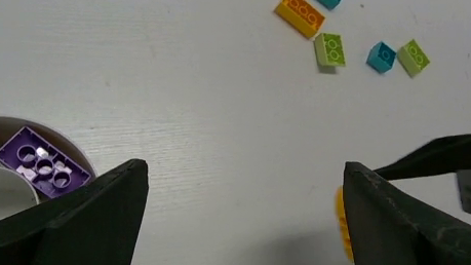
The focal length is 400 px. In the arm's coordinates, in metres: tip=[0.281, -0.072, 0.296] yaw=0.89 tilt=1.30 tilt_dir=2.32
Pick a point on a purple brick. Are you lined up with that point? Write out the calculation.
Purple brick: pixel (54, 175)
Spot straight below the gripper: (126, 238)
Offset right in the picture ≈ -0.069 m
Offset up in the picture ≈ 0.036 m
Picture right, in the arm's axes = (cos(yaw), sin(yaw)) = (cos(0.89), sin(0.89)) = (0.629, 0.777)
Picture up, in the arm's axes = (-sin(yaw), cos(yaw)) = (-0.777, 0.629)
Move = offset right × picture right + offset up × picture up = -0.069 × (0.629, 0.777) + 0.036 × (-0.777, 0.629) = (-0.071, -0.031) m
Goal = tip + move = (0.281, -0.072) + (-0.071, -0.031) = (0.210, -0.103) m
Distance to move = √((-0.071)² + (-0.031)²) = 0.077 m
Lined up (within 0.02 m)? 0.077 ≥ 0.02, so no
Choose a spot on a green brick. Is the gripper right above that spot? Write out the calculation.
Green brick: pixel (328, 46)
Spot straight below the gripper: (126, 238)
Offset right in the picture ≈ 0.230 m
Offset up in the picture ≈ 0.260 m
Picture right, in the arm's axes = (cos(yaw), sin(yaw)) = (cos(0.89), sin(0.89)) = (0.629, 0.777)
Picture up, in the arm's axes = (-sin(yaw), cos(yaw)) = (-0.777, 0.629)
Move = offset right × picture right + offset up × picture up = 0.230 × (0.629, 0.777) + 0.260 × (-0.777, 0.629) = (-0.057, 0.342) m
Goal = tip + move = (0.281, -0.072) + (-0.057, 0.342) = (0.224, 0.270) m
Distance to move = √((-0.057)² + 0.342²) = 0.347 m
Lined up (within 0.02 m)? 0.347 ≥ 0.02, so no
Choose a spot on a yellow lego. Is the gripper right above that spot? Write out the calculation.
Yellow lego: pixel (299, 13)
Spot straight below the gripper: (126, 238)
Offset right in the picture ≈ 0.184 m
Offset up in the picture ≈ 0.298 m
Picture right, in the arm's axes = (cos(yaw), sin(yaw)) = (cos(0.89), sin(0.89)) = (0.629, 0.777)
Picture up, in the arm's axes = (-sin(yaw), cos(yaw)) = (-0.777, 0.629)
Move = offset right × picture right + offset up × picture up = 0.184 × (0.629, 0.777) + 0.298 × (-0.777, 0.629) = (-0.116, 0.330) m
Goal = tip + move = (0.281, -0.072) + (-0.116, 0.330) = (0.165, 0.258) m
Distance to move = √((-0.116)² + 0.330²) = 0.350 m
Lined up (within 0.02 m)? 0.350 ≥ 0.02, so no
